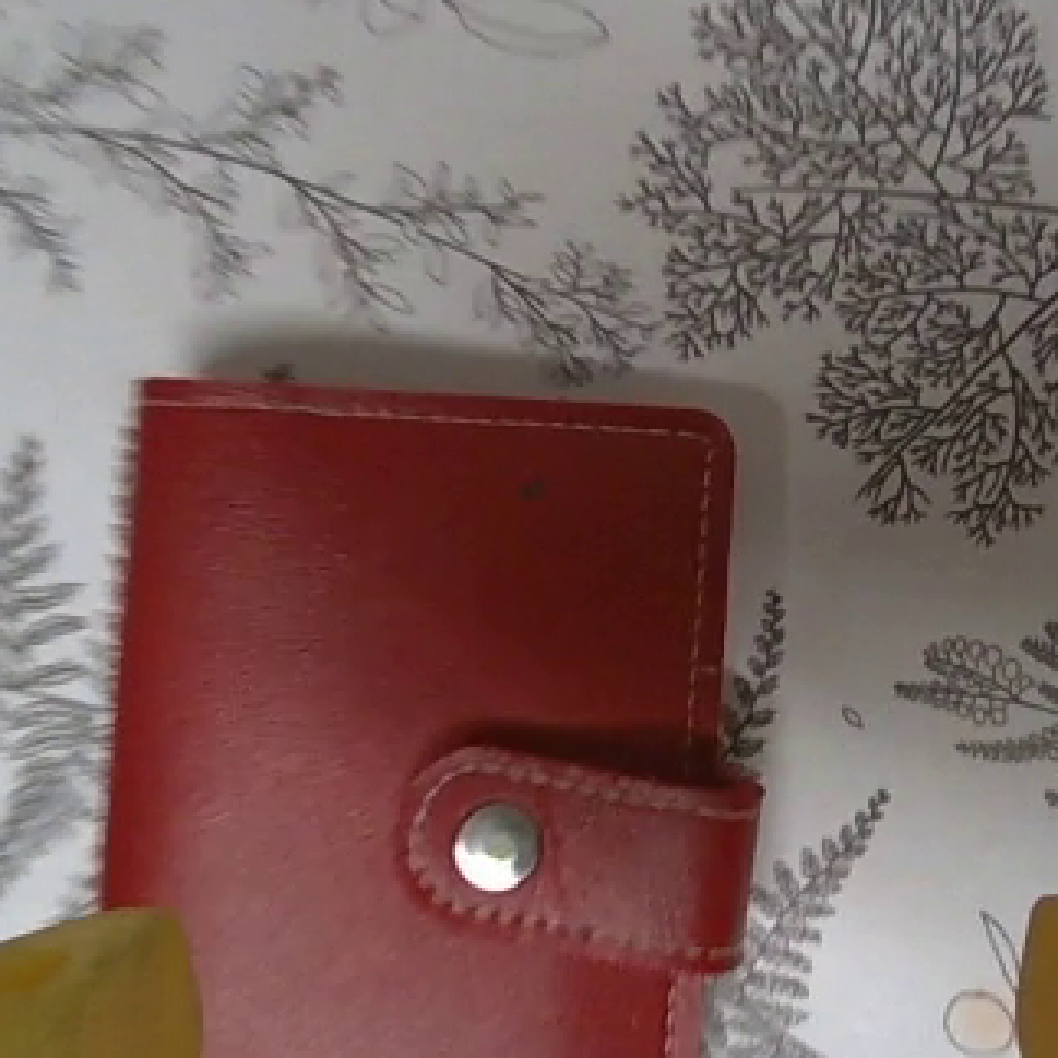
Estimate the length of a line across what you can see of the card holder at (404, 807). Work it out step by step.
True span ≈ 7.9 cm
Edge pixels: (110, 800), (754, 843)
Apparent span = √((754 - 110)² + (843 - 800)²) = 645 px
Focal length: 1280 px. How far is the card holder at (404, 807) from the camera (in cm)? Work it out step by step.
Distance = focal length · true span / apparent span = 1280 · 7.9 / 645 = 15.7 cm
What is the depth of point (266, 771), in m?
0.152
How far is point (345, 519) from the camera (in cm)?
15.2
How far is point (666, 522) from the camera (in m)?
0.150
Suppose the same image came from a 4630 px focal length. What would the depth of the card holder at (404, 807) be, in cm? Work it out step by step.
Distance = focal length · true span / apparent span = 4630 · 7.9 / 645 = 56.7 cm
